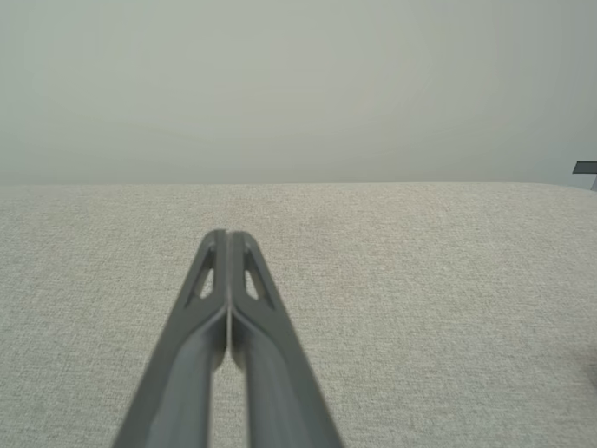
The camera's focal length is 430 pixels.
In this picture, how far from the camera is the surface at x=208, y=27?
Approximately 557 millimetres.
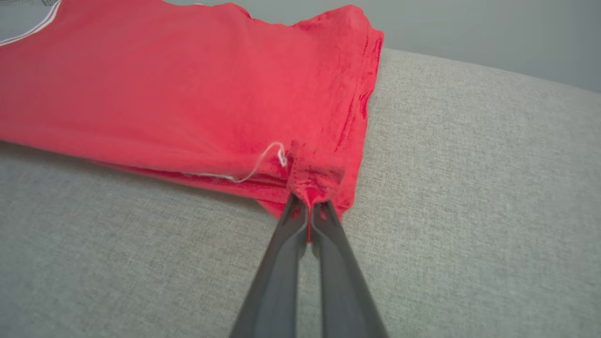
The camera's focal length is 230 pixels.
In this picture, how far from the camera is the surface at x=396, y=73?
Approximately 208 millimetres.
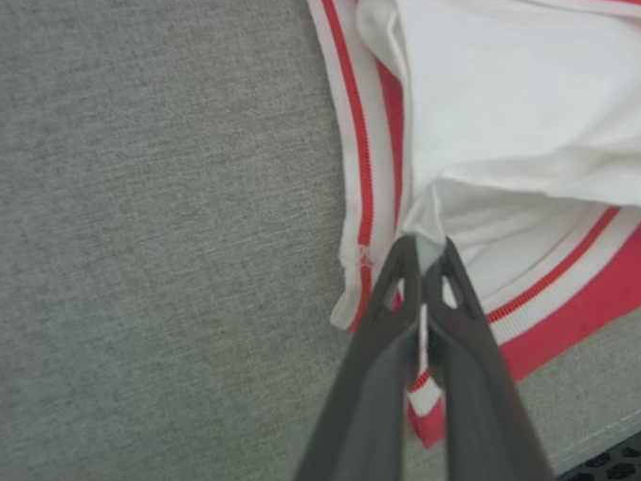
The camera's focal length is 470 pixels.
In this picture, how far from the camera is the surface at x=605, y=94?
Approximately 120 millimetres.
